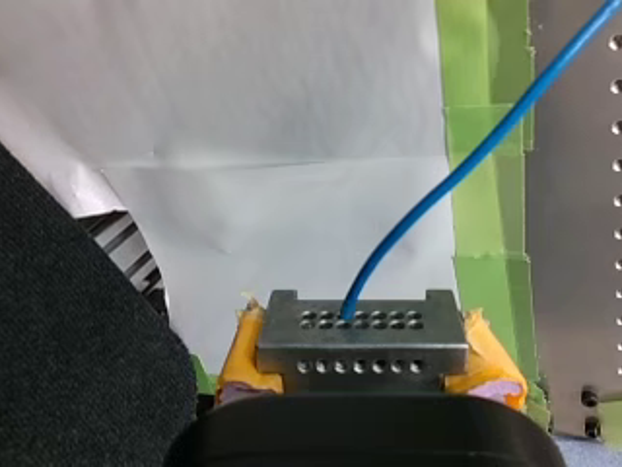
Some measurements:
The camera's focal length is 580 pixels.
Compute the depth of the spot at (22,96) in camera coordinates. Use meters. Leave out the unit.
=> 0.43
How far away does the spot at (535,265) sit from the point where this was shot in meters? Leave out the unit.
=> 0.33
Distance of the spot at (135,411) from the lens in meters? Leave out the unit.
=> 0.47
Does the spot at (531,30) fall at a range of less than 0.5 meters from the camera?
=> yep
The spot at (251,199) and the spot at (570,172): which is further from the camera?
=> spot at (251,199)
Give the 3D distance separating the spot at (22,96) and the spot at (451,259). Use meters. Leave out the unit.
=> 0.32
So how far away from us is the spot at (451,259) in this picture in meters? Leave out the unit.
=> 0.35
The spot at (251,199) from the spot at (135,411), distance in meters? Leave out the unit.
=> 0.20
